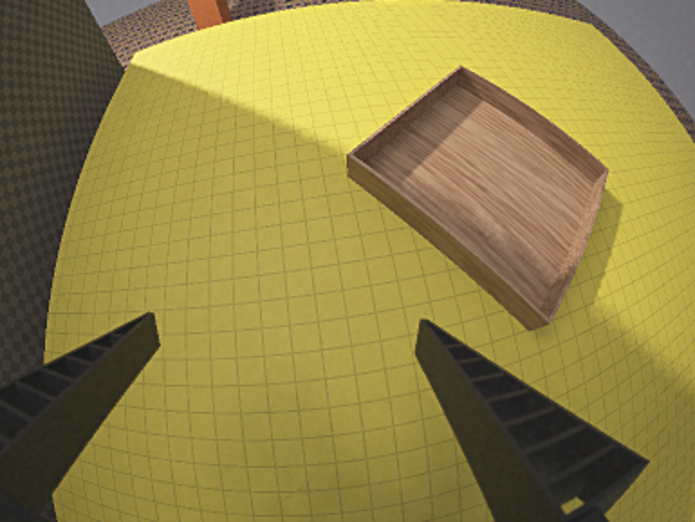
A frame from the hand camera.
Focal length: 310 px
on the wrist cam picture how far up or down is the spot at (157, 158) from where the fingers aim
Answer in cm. 8.4 cm up
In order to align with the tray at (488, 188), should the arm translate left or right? Right
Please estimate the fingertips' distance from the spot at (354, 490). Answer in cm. 14.4 cm
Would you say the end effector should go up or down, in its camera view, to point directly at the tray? Up
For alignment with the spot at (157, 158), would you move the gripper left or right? Left
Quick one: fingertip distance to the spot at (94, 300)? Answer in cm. 22.8 cm
